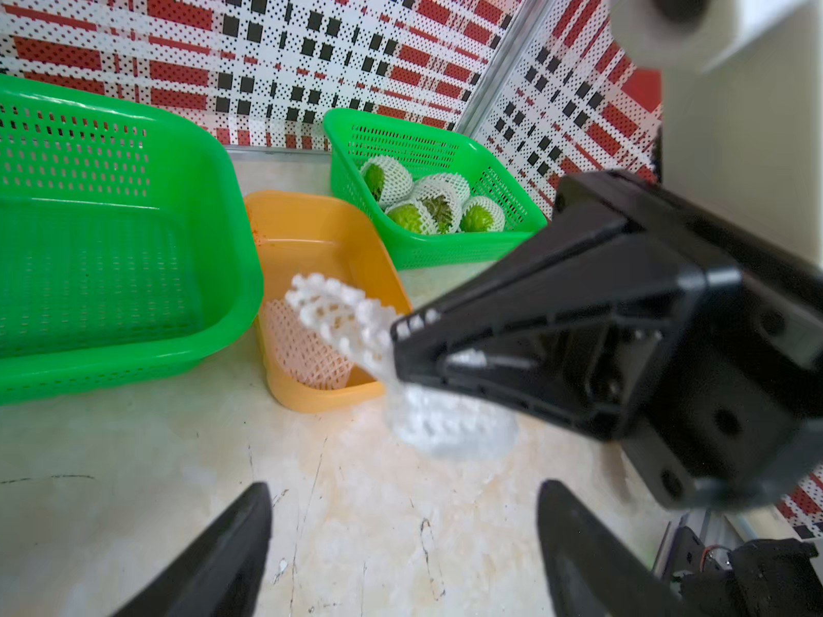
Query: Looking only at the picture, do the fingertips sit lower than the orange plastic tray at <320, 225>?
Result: Yes.
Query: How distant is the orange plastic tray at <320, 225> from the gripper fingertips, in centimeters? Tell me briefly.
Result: About 39.9 cm.
